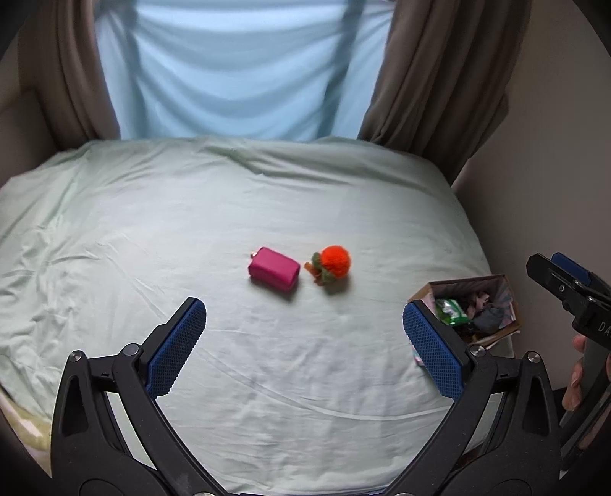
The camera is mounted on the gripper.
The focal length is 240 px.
Relative to the pink pouch at <278, 271>, where is the orange pompom at <334, 257> along the camera's left/right, up/down and forward/back axes? I need it in millimetres.
Answer:
118 to the right / 28 up / 13 forward
Fingers open to 170 millimetres. Is the pink pouch narrow enough for them?
Answer:
Yes.
Is the orange pompom too wide to fit between the fingers when they open to 120 millimetres?
Answer:
No.
